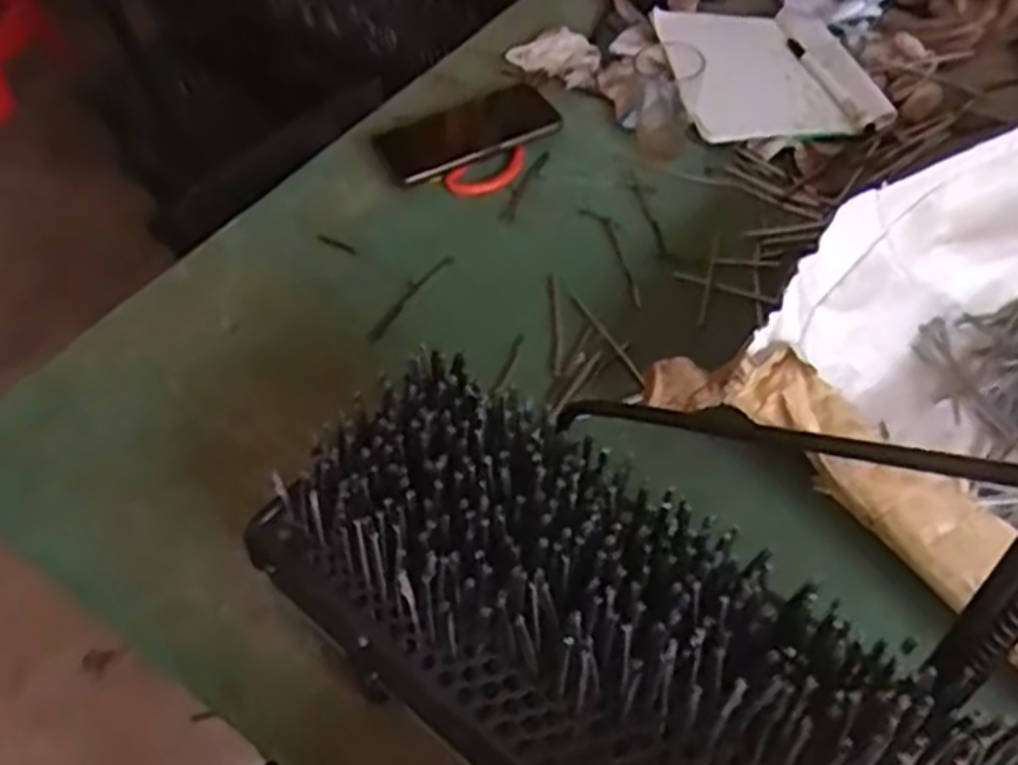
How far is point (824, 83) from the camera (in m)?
0.789
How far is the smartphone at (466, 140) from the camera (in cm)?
76.9
